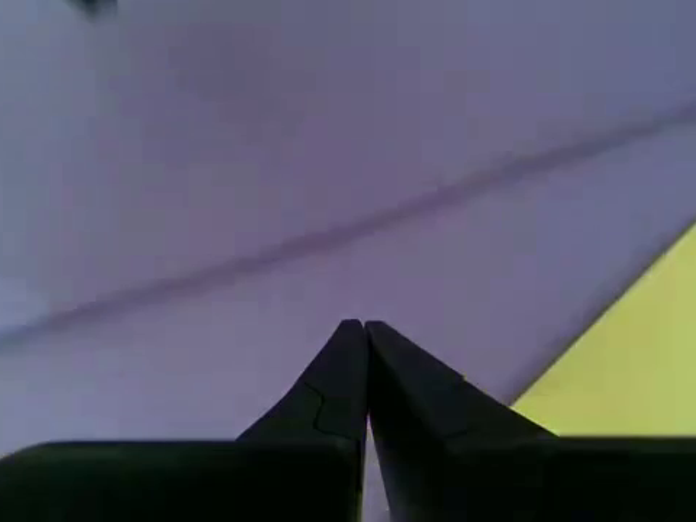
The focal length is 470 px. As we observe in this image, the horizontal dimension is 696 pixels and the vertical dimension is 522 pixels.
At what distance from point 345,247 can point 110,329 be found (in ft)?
0.285

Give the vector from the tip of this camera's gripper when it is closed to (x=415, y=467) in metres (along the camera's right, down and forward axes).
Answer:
(0.004, 0.011, -0.040)

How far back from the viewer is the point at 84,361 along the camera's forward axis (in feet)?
0.525

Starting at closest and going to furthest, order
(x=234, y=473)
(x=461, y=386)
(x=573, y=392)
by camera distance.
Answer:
(x=234, y=473) < (x=461, y=386) < (x=573, y=392)

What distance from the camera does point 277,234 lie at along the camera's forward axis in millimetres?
157

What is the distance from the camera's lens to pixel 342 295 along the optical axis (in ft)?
0.501

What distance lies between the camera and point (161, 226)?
0.529ft

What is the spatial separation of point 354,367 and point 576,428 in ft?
0.326

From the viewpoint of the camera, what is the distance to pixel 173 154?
16.3 cm

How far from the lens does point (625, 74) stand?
15.0cm

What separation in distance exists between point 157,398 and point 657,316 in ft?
0.529

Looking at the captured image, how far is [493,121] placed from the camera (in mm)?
153

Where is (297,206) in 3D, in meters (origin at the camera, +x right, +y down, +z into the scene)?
(-0.017, -0.018, 0.157)

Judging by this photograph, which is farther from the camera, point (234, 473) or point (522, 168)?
point (522, 168)

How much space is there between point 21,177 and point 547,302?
189 millimetres

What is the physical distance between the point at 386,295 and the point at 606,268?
0.067 metres

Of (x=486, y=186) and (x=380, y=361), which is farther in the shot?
(x=486, y=186)

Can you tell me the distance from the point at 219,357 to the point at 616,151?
0.143 m

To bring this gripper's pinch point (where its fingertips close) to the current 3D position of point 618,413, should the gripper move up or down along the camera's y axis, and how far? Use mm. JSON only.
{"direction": "down", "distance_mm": 27}

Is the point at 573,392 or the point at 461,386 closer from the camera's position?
the point at 461,386

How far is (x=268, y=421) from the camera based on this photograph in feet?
0.198

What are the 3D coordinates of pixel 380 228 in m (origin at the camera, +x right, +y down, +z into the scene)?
(0.010, -0.011, 0.153)

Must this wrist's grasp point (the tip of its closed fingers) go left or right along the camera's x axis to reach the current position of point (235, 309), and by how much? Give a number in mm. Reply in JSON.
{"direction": "left", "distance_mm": 44}

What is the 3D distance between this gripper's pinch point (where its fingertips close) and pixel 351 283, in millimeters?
45

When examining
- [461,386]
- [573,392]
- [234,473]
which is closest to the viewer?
[234,473]

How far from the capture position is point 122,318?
0.524 feet

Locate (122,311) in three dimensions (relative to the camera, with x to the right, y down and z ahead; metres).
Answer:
(-0.079, 0.017, 0.160)
